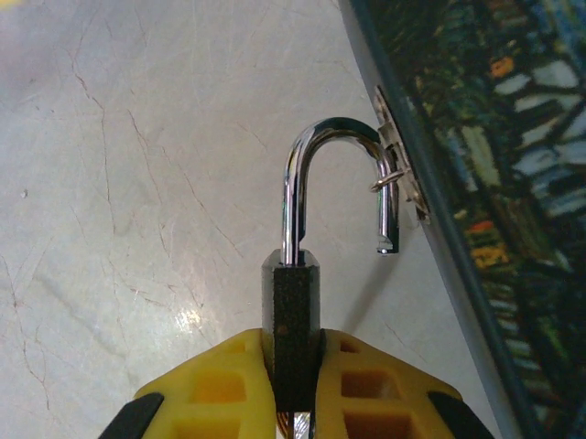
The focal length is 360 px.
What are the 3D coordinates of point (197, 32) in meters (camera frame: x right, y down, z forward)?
(-0.040, -0.083, 0.157)

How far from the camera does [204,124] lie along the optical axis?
149 mm

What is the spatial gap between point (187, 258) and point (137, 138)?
0.061 meters

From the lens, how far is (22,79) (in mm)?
191

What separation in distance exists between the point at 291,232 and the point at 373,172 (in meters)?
0.063

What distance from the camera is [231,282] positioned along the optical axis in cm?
13.7

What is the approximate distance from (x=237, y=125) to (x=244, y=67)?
25 mm

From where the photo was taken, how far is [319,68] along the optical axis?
0.136m

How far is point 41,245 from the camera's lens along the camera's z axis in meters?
0.172

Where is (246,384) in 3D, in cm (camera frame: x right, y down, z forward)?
(-0.8, 3.1, 6.7)

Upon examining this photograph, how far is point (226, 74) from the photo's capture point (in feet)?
0.488

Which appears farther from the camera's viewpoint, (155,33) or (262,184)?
(155,33)

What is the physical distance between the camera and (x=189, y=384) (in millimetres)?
69

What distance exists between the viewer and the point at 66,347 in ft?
0.523

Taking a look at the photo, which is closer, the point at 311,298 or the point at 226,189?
the point at 311,298

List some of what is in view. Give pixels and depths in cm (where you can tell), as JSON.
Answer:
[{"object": "small hasp ring", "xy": [385, 181]}, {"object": "padlock", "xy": [293, 320], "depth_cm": 7.1}, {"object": "blue starry-night tin", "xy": [494, 183]}, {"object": "silver shackle", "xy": [316, 147]}]

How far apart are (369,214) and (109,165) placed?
0.119 m

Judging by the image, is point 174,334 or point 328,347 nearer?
point 328,347
